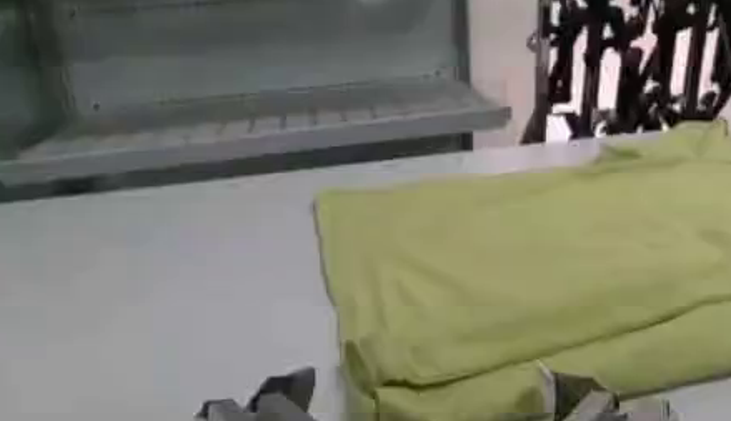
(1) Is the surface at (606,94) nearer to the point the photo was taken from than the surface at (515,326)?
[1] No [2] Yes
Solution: 1
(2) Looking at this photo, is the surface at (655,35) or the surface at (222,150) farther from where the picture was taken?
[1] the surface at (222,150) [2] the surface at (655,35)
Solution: 2
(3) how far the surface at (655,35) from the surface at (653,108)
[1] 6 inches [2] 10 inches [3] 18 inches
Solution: 1
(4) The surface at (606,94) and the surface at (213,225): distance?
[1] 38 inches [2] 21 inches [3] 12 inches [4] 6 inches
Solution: 1
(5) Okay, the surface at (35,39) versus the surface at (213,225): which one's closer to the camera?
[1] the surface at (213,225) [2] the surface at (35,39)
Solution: 1
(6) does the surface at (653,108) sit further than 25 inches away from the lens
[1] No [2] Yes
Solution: 2
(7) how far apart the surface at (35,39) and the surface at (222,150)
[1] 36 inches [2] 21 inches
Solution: 2
